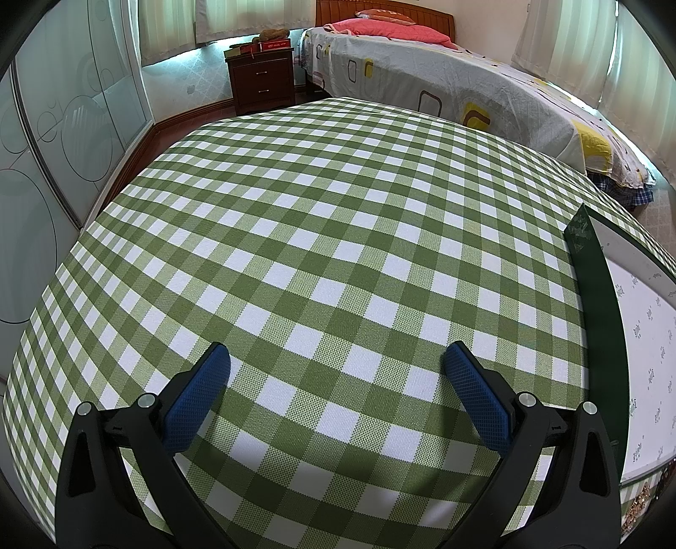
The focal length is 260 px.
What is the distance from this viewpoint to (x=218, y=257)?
0.479 feet

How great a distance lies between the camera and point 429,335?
12.0 centimetres

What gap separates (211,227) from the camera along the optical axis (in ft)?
0.531

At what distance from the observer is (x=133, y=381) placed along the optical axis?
0.098 meters

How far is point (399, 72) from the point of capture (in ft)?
2.045

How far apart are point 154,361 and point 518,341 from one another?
19.7cm

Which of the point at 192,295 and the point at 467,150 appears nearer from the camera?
the point at 192,295

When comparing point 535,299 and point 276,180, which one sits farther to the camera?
point 276,180

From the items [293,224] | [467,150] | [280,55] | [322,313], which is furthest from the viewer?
[280,55]

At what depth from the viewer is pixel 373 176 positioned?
7.68 inches

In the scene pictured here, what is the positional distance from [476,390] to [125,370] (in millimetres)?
171

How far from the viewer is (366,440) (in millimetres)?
91

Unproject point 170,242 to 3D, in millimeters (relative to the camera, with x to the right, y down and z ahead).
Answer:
(-118, -21, 154)

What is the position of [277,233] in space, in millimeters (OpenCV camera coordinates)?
(-38, -24, 158)

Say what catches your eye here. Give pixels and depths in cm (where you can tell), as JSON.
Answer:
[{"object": "bed", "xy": [444, 85], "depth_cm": 49.0}, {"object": "glass wardrobe", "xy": [50, 148]}, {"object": "dark wood nightstand", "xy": [262, 76], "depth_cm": 137.2}]

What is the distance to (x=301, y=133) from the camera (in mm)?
246

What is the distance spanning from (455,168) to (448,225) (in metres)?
0.086

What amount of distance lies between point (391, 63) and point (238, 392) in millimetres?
946
